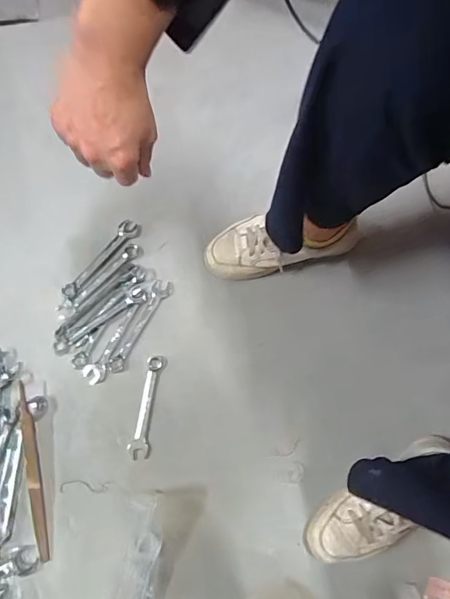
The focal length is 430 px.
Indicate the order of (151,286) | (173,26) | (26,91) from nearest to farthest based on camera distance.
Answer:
(173,26) < (151,286) < (26,91)

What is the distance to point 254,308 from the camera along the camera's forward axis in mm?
660

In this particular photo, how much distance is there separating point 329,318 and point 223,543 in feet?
1.164

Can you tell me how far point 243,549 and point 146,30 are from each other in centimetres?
59.1

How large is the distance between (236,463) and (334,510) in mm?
148

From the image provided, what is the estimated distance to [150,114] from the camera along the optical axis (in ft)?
1.181

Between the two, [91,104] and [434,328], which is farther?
[434,328]

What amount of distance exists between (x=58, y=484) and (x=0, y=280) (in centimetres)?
33.3

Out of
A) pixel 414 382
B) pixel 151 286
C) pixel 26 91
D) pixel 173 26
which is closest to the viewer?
pixel 173 26

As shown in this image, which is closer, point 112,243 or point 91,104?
point 91,104

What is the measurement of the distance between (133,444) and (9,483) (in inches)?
6.76

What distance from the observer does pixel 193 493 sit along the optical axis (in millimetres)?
597

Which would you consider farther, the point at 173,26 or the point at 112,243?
the point at 112,243

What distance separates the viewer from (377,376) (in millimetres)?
622

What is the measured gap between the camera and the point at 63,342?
25.82 inches

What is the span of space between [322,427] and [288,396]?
66 millimetres

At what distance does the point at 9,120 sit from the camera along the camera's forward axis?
812mm

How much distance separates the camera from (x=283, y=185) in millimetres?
440

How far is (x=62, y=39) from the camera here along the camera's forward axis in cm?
82.8

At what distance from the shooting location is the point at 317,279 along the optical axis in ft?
2.160

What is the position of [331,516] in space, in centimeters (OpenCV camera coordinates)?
(13.9, 28.4, 53.6)

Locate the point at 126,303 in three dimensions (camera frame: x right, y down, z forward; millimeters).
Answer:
(-146, 8, 664)

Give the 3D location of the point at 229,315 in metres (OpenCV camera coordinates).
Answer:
(0.009, 0.027, 0.659)
